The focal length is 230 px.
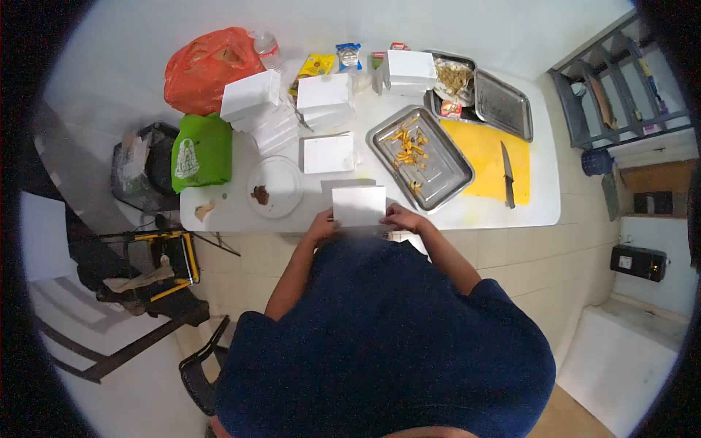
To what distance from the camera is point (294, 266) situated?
52.0 centimetres

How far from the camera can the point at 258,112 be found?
21.95 inches

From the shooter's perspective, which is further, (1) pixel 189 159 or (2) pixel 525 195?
(2) pixel 525 195

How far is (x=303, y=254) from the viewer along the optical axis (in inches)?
21.07

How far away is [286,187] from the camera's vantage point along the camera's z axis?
76.7cm

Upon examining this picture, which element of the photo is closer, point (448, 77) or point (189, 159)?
point (189, 159)

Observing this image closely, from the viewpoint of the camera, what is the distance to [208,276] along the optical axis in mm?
1510

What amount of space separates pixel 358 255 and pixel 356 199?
0.624ft

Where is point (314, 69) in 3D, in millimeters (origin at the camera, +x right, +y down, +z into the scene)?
(-196, -593, 738)

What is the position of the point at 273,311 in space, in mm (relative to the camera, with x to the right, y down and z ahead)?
(-196, 202, 432)

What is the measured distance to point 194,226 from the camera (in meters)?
0.750

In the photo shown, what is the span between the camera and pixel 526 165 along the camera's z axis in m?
0.774

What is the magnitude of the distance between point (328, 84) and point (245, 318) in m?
0.689

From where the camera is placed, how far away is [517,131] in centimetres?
78.4

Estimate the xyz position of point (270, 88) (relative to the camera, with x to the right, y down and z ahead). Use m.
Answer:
(-0.248, -0.343, 0.485)

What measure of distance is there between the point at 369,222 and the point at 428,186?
0.868 ft

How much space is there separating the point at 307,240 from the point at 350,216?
0.168 metres

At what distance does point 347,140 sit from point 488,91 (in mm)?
662

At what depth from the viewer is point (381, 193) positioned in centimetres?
69.0

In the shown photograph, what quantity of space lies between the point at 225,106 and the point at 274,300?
53.2 cm
